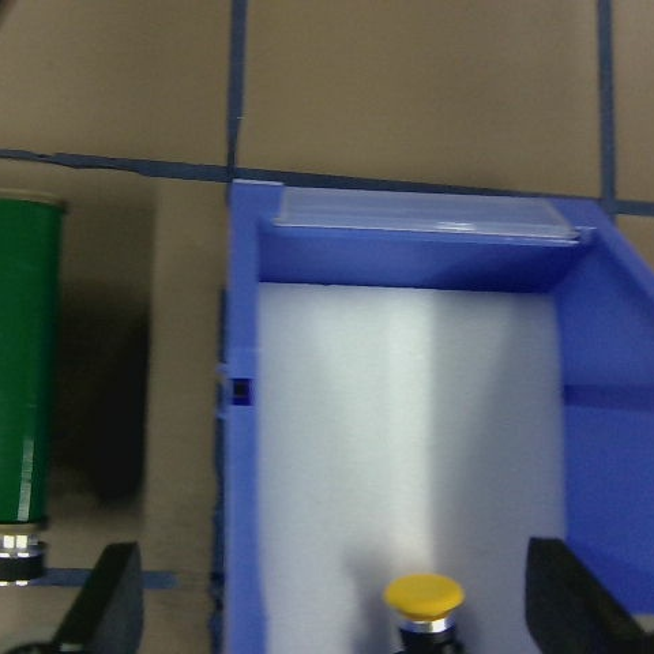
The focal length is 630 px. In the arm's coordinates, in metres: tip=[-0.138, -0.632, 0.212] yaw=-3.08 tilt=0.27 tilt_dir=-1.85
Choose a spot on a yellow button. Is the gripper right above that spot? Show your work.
Yellow button: at (424, 598)
Where the gripper would land: (280, 487)
Offset right in the image ≈ 0.068 m
Offset up in the image ≈ -0.052 m
Image right, in the arm's axes = (cos(yaw), sin(yaw)) = (cos(-3.08), sin(-3.08)) = (-0.998, -0.062)
Image up, in the arm's axes = (-sin(yaw), cos(yaw)) = (0.062, -0.998)
Move = offset right · image right + offset up · image up = 0.068 · (-0.998, -0.062) + (-0.052) · (0.062, -0.998) = (-0.071, 0.048) m
Goal = tip + move = (-0.138, -0.632) + (-0.071, 0.048) = (-0.209, -0.584) m
Length of the move = √((-0.071)² + 0.048²) = 0.086 m
Lined up (within 0.02 m)? 0.086 ≥ 0.02, so no
